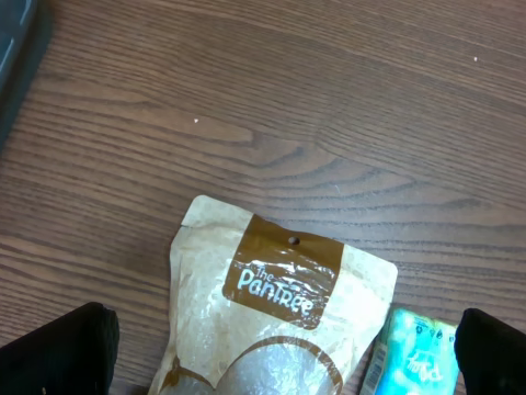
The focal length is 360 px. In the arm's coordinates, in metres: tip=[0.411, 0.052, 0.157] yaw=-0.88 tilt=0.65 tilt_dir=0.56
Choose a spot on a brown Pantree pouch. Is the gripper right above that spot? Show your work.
Brown Pantree pouch: at (281, 294)
Going straight down, the gripper lands at: (260, 289)
Error right in the image ≈ 0.014 m
Error up in the image ≈ -0.004 m
Image right, in the arm's axes = (cos(yaw), sin(yaw)) = (cos(-0.88), sin(-0.88)) = (0.637, -0.771)
Image up, in the arm's axes = (-sin(yaw), cos(yaw)) = (0.771, 0.637)
Move = error right × image right + error up × image up = 0.014 × (0.637, -0.771) + (-0.004) × (0.771, 0.637) = (0.006, -0.013) m
Goal = tip + move = (0.411, 0.052) + (0.006, -0.013) = (0.417, 0.039) m
Distance to move = √(0.006² + (-0.013)²) = 0.014 m
Lined up (within 0.02 m)? 0.014 < 0.02, so yes
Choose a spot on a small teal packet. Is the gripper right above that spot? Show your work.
Small teal packet: at (412, 369)
Going straight down, the gripper lands at: (260, 289)
Error right in the image ≈ 0.100 m
Error up in the image ≈ -0.050 m
Image right, in the arm's axes = (cos(yaw), sin(yaw)) = (cos(-0.88), sin(-0.88)) = (0.637, -0.771)
Image up, in the arm's axes = (-sin(yaw), cos(yaw)) = (0.771, 0.637)
Move = error right × image right + error up × image up = 0.100 × (0.637, -0.771) + (-0.050) × (0.771, 0.637) = (0.025, -0.109) m
Goal = tip + move = (0.411, 0.052) + (0.025, -0.109) = (0.436, -0.057) m
Distance to move = √(0.025² + (-0.109)²) = 0.112 m
Lined up (within 0.02 m)? 0.112 ≥ 0.02, so no
